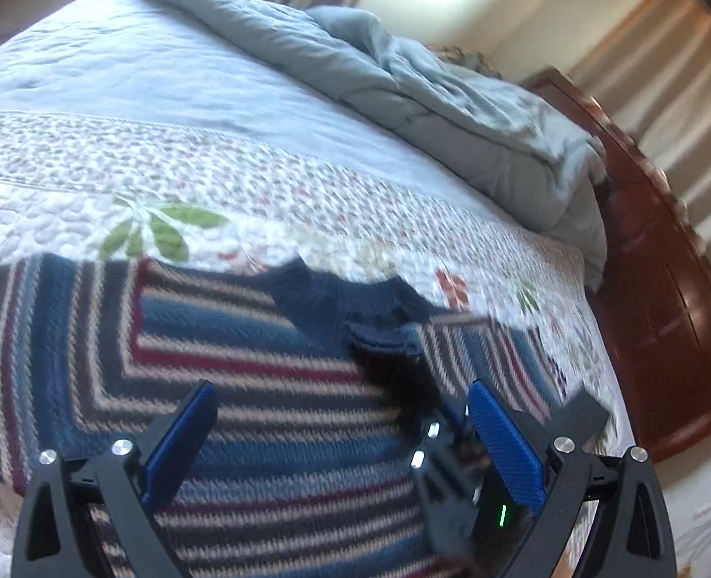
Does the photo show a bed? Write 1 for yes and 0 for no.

1

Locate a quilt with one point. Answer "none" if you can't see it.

column 293, row 191

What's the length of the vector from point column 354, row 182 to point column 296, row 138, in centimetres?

12.6

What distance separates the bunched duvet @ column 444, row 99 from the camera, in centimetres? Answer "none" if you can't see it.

59.3

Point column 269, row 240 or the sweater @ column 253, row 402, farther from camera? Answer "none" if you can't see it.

point column 269, row 240

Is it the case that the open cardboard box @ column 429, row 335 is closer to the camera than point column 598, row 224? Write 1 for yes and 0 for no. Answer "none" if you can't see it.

none

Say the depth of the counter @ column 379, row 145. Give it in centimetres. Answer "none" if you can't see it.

none

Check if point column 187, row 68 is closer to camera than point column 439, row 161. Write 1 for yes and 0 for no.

1

